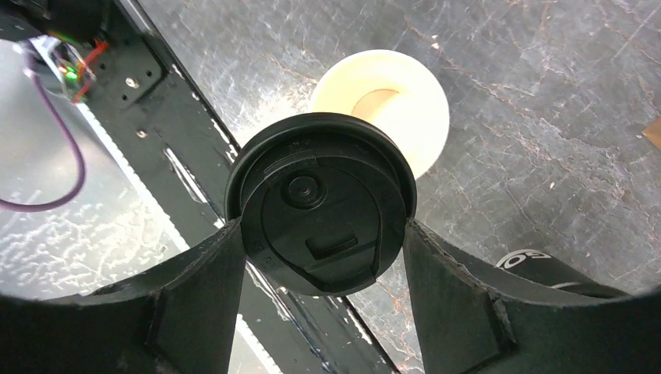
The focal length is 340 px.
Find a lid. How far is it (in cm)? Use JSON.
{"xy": [319, 206], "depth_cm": 13.8}
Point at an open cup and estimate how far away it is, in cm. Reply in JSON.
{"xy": [413, 101], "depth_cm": 20.7}
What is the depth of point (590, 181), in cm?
29.3
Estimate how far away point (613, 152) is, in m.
0.285
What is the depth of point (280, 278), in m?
0.149
